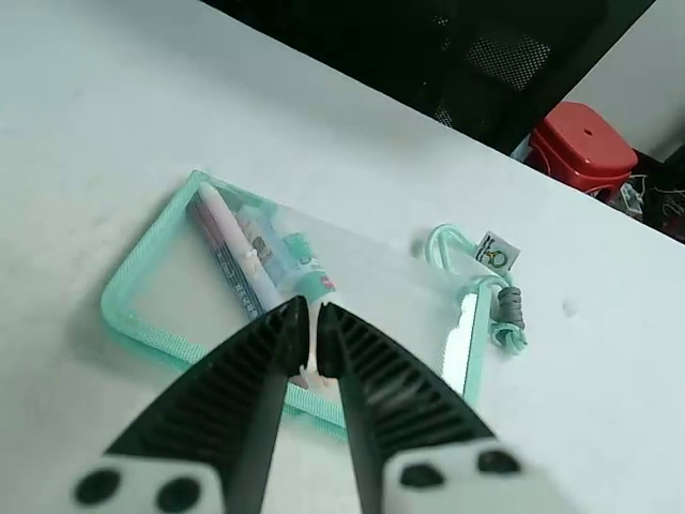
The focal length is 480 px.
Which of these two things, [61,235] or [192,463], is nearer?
[192,463]

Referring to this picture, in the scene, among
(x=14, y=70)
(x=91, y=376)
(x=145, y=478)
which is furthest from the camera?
(x=14, y=70)

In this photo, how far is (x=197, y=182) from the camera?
1.089 ft

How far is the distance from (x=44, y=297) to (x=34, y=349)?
1.20 inches

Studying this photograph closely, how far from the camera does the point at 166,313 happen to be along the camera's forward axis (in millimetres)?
275

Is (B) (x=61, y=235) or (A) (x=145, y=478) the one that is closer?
(A) (x=145, y=478)

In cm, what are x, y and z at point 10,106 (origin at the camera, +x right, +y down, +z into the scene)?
(-23.2, -10.1, 32.3)

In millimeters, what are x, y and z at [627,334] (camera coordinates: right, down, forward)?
(220, 63, 393)

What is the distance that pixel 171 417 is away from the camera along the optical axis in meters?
0.092

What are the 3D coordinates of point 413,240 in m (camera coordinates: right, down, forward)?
(0.045, -0.013, 0.372)

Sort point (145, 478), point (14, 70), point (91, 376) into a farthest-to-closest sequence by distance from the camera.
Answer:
point (14, 70) → point (91, 376) → point (145, 478)

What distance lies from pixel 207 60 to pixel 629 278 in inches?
16.43

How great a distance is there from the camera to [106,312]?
0.262m

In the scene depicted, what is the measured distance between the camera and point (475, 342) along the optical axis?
0.335m

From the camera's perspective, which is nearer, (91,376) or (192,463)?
(192,463)

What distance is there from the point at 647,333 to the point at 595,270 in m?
0.065

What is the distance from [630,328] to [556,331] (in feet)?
0.264

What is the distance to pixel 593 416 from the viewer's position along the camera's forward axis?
1.090 ft

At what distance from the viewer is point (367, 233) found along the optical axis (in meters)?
0.360

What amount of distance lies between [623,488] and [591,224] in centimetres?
24.8

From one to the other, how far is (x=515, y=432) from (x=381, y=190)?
0.663ft

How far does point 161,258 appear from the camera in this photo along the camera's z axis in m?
0.294

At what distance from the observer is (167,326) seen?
270mm
